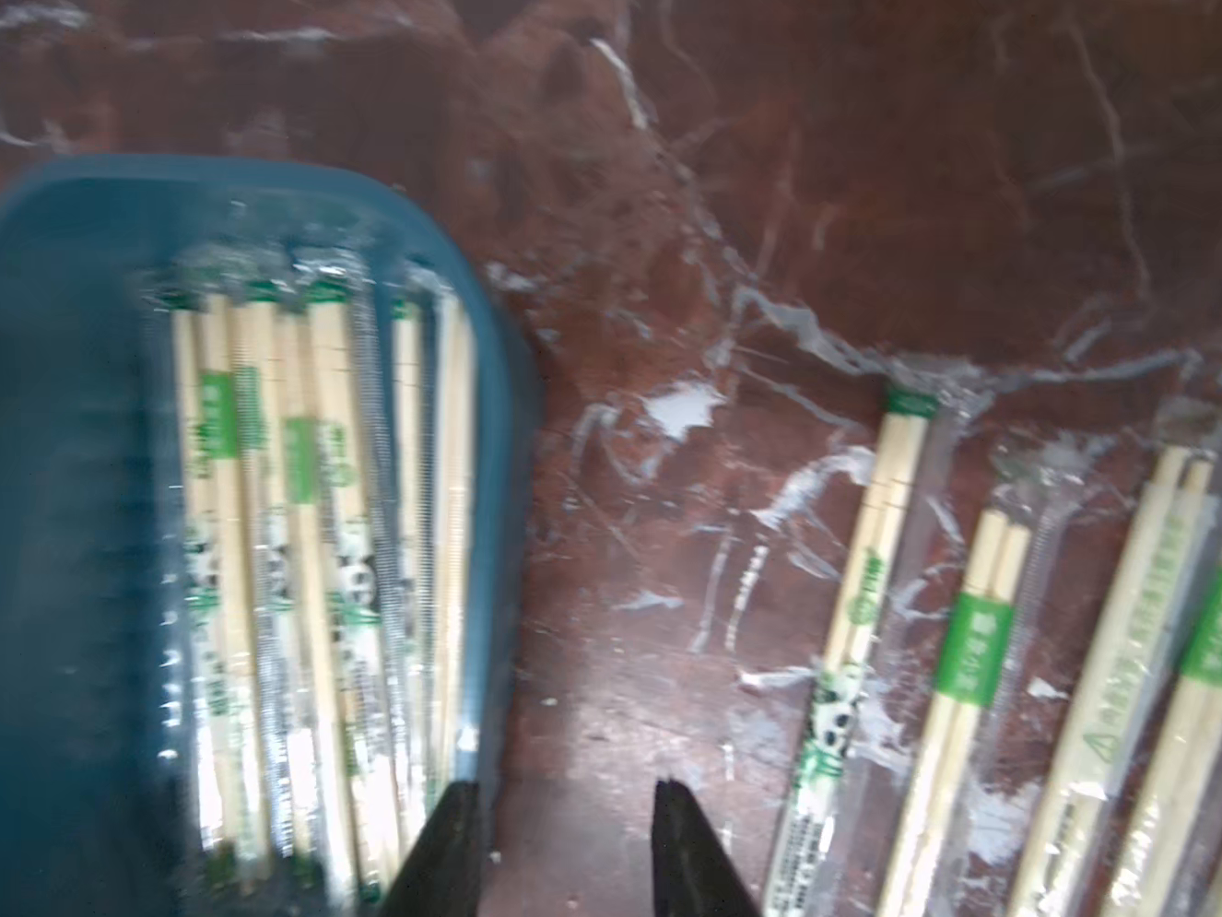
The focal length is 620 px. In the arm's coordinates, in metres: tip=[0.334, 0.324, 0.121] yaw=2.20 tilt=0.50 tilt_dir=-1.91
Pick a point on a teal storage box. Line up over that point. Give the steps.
Teal storage box: at (68, 796)
Spot straight below the gripper: (663, 609)
Error right in the image ≈ -0.196 m
Error up in the image ≈ -0.067 m
Image right, in the arm's axes = (cos(yaw), sin(yaw)) = (cos(2.20), sin(2.20)) = (-0.589, 0.808)
Image up, in the arm's axes = (-sin(yaw), cos(yaw)) = (-0.808, -0.589)
Move = error right × image right + error up × image up = -0.196 × (-0.589, 0.808) + (-0.067) × (-0.808, -0.589) = (0.170, -0.119) m
Goal = tip + move = (0.334, 0.324) + (0.170, -0.119) = (0.504, 0.205) m
Distance to move = √(0.170² + (-0.119)²) = 0.208 m
Lined up already (within 0.02 m)? 0.208 ≥ 0.02, so no
